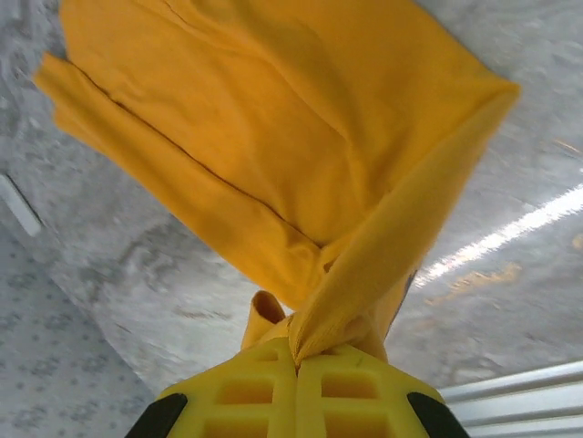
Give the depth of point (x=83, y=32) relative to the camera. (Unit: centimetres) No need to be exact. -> roughly 34 cm
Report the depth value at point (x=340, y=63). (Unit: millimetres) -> roughly 233 mm
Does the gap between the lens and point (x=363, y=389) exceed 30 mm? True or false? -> true
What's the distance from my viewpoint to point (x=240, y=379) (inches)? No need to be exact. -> roughly 3 in
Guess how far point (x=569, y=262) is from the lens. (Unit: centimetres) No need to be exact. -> roughly 22 cm
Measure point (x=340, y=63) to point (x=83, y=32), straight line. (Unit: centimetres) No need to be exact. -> roughly 27 cm
